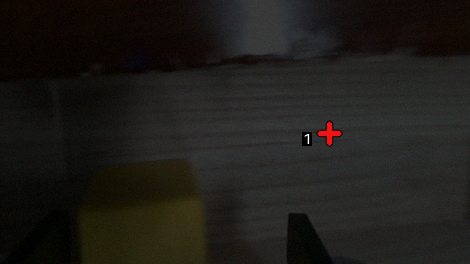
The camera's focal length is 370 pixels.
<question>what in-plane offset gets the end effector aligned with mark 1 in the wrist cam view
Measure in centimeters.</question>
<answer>7.9 cm right and 2.9 cm up, then it's aligned.</answer>
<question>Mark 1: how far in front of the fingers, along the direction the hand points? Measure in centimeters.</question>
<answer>About 4.4 cm along the axis.</answer>
